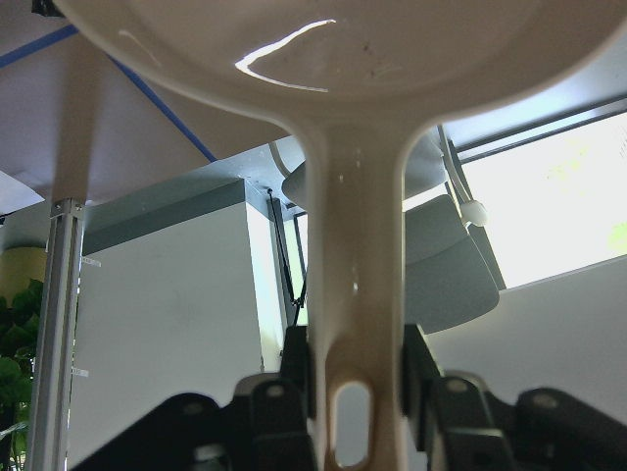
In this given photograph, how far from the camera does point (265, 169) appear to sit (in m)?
1.905

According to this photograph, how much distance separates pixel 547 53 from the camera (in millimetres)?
164

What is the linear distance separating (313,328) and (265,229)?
192.7cm

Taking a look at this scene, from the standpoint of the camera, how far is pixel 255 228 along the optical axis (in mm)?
1956

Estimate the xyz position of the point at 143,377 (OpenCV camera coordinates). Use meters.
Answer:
(-0.698, 0.557, 1.793)

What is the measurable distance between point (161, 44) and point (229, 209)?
179.6cm

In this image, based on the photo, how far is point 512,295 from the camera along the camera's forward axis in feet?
5.341

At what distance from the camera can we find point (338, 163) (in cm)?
14.8

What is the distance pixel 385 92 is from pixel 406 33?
2.7cm

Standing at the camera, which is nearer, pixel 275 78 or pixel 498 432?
pixel 498 432

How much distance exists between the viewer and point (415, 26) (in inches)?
7.64

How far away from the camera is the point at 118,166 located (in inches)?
23.83

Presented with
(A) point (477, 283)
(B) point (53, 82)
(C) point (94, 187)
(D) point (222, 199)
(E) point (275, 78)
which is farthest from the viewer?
(D) point (222, 199)

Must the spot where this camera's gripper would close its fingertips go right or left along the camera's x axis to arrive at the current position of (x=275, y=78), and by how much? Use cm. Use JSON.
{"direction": "left", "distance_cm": 3.1}

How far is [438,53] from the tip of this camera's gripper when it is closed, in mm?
128

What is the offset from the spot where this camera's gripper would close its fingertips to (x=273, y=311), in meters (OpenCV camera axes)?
(-0.211, 0.280, 1.752)

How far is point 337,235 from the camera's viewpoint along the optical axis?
145mm

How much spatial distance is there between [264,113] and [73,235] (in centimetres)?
61.4

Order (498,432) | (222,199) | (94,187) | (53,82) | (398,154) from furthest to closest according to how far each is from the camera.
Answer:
(222,199), (94,187), (53,82), (398,154), (498,432)

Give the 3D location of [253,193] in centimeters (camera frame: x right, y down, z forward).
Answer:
(-30.3, -18.2, 203.1)

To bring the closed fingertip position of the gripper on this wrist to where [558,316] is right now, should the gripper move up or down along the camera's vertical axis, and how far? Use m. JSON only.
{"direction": "down", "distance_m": 0.241}

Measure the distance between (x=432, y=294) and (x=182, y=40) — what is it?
1187 mm

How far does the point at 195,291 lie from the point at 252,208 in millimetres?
423

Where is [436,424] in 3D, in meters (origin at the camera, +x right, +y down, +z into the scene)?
(0.024, 0.039, 0.094)

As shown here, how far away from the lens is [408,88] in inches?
7.69

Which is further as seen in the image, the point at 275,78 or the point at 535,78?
the point at 275,78
